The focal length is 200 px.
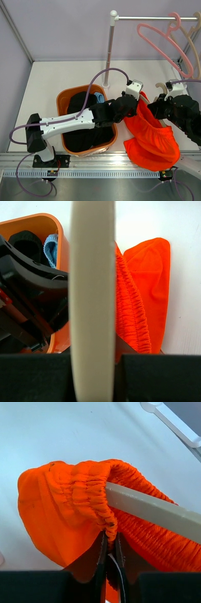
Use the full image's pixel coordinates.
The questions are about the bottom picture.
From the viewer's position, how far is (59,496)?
150mm

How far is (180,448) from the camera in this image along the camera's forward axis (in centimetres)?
52.4

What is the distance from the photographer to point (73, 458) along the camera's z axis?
0.479 meters

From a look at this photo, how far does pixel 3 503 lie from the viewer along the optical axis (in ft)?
1.378

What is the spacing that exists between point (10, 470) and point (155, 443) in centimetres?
35.8

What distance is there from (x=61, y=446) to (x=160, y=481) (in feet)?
0.824

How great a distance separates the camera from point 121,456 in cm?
49.5

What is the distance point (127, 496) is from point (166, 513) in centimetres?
2.8

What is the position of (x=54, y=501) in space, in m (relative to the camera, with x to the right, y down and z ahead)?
(-0.036, 0.000, 0.161)

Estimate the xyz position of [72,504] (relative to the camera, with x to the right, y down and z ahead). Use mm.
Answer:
(-20, 2, 148)

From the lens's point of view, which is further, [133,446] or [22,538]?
[133,446]

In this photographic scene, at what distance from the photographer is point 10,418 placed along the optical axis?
50.3 cm

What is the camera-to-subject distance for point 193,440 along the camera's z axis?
513 millimetres

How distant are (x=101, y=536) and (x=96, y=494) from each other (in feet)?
0.090

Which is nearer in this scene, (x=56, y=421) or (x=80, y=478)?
(x=80, y=478)

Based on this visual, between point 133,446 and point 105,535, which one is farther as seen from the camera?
point 133,446

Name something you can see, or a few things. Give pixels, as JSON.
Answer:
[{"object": "hanger", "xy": [181, 522]}]

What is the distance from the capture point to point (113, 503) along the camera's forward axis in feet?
0.470
